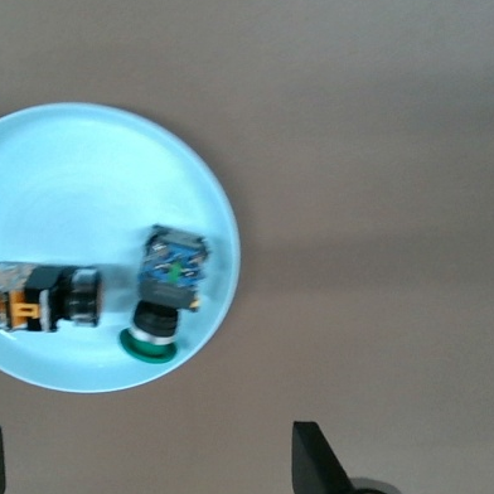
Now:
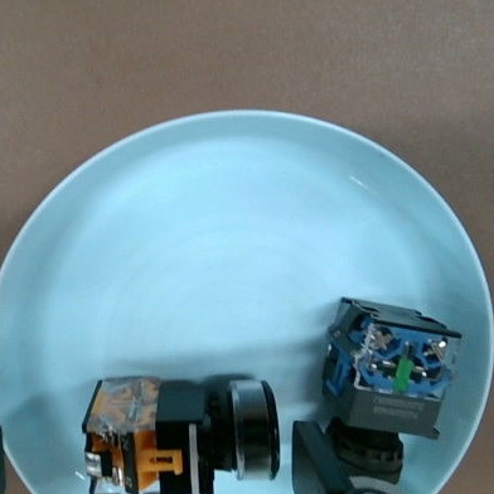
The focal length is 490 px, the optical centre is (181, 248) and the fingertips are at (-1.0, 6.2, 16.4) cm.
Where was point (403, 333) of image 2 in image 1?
[176, 248]
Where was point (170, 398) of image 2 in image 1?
[38, 275]
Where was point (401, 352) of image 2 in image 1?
[174, 259]
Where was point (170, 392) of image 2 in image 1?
[39, 272]
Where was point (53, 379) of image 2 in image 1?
out of view
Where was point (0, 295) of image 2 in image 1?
out of view
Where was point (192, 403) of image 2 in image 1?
[49, 279]
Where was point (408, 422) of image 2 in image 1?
[176, 301]
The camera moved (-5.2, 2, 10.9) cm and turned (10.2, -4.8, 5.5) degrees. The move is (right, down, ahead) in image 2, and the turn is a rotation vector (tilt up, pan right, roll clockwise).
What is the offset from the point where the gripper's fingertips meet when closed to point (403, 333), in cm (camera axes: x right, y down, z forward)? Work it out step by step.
Same point in image 1: (176, 248)
Lens distortion: small
Without the rotation = (176, 248) rotated by (-10.2, 4.8, -5.5) degrees = (222, 335)
Shift in x = 222 - 403 = -181 px
Pixels from centre = 222 - 181 = 41 px
Depth = (focal length * move right - pixels from centre * move ahead) / shift = (490 * (-5.2) - 41 * 10.9) / (-181) = (-2548 - 446.9) / (-181) = -2994.9 / (-181) = 16.5 cm
Right of the camera = (x - centre x) * depth / focal length = (403 - 181) * 16.5 / 490 = 7.5 cm
Down from the camera = (y - centre y) * depth / focal length = (333 - 248) * 16.5 / 490 = 2.9 cm
From the fingertips = (right, down, depth) - fingertips = (7.5, 2.9, 16.5) - (-1.0, 6.2, 16.4) = (8.5, -3.3, 0.1) cm
Between the fingers? no
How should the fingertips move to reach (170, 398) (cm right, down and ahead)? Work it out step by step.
Same point in image 1: (38, 275)
Lens distortion: small
Without the rotation = (38, 275) rotated by (-10.2, 4.8, -5.5) degrees = (86, 375)
Shift in x = 86 - 170 = -84 px
Pixels from centre = 86 - 181 = -95 px
Depth = (focal length * move right - pixels from centre * move ahead) / shift = (490 * (-5.2) - (-95) * 10.9) / (-84) = (-2548 - (-1035.5)) / (-84) = -1512.5 / (-84) = 18.0 cm
Right of the camera = (x - centre x) * depth / focal length = (170 - 181) * 18.0 / 490 = -0.4 cm
Down from the camera = (y - centre y) * depth / focal length = (398 - 248) * 18.0 / 490 = 5.5 cm
From the fingertips = (right, down, depth) - fingertips = (-0.4, 5.5, 18.0) - (-1.0, 6.2, 16.4) = (0.6, -0.7, 1.6) cm
Between the fingers? no
